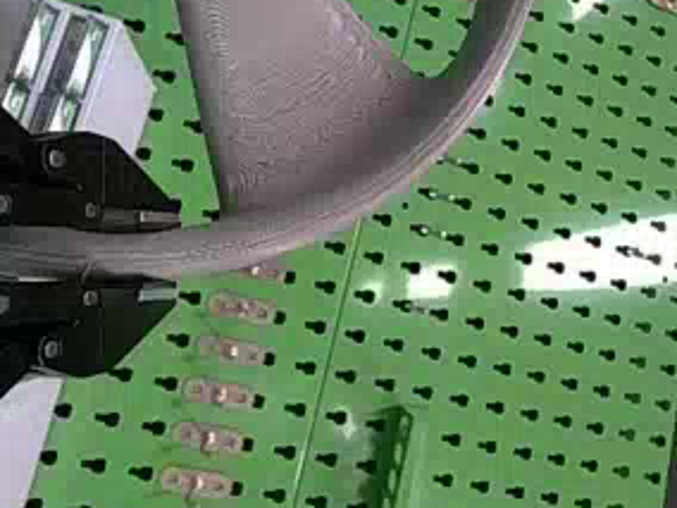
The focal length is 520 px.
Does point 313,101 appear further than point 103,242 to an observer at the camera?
Yes

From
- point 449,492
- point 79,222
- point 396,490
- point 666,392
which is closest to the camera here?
point 79,222

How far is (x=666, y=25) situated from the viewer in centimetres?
73.8

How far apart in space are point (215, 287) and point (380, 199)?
0.484m

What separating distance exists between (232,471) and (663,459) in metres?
0.572

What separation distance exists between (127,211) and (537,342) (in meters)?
0.626

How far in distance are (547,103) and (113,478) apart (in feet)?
2.341

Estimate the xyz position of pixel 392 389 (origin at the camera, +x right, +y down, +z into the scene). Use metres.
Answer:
(0.067, 0.169, 0.636)

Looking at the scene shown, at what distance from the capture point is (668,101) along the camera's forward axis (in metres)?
0.725

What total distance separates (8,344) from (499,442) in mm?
636

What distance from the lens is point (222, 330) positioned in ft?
2.006

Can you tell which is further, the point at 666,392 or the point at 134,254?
the point at 666,392

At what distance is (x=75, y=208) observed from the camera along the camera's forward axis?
0.118 m

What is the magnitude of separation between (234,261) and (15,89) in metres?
0.421

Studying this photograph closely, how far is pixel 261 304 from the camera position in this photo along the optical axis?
0.618 m

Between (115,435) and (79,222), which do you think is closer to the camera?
(79,222)

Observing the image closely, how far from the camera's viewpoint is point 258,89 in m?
0.163

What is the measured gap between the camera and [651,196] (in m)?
0.706

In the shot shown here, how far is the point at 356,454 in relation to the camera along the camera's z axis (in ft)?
2.018

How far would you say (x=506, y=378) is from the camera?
2.127 ft

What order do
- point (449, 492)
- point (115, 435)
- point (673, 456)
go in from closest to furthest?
point (115, 435) → point (449, 492) → point (673, 456)

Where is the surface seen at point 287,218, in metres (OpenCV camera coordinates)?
(-0.015, -0.010, 0.152)

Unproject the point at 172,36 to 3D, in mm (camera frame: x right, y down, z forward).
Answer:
(-202, -267, 650)
